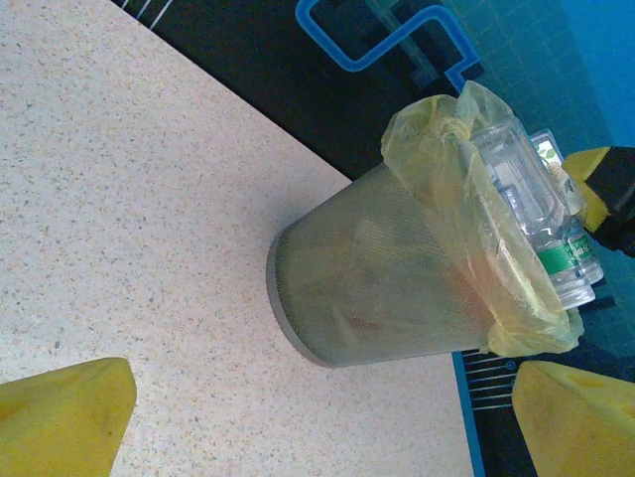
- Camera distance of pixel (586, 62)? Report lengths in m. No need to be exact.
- 0.56 meters
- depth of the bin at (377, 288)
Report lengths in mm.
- 379 millimeters
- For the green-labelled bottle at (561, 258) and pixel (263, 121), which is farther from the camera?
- pixel (263, 121)
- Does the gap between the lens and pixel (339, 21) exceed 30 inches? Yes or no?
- no
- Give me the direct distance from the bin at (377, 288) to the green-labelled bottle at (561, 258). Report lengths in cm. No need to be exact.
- 16 centimeters
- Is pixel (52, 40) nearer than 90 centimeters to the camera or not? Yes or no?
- yes
